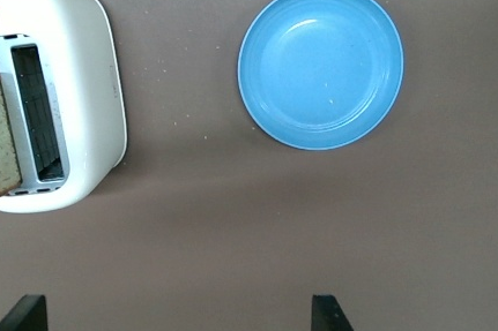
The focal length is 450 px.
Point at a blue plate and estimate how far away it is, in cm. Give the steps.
Position in the image: (319, 69)
Opposite edges: (238, 66), (402, 66)
Span in the image = 402 - 238 = 164 px
True span ≈ 19.8 cm
Distance = focal length · true span / span in the image = 450 · 19.8 / 164 = 54.3 cm
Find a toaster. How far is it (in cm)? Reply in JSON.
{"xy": [42, 31], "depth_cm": 39.9}
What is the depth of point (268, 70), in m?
0.555
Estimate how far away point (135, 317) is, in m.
0.646
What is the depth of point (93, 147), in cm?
43.6
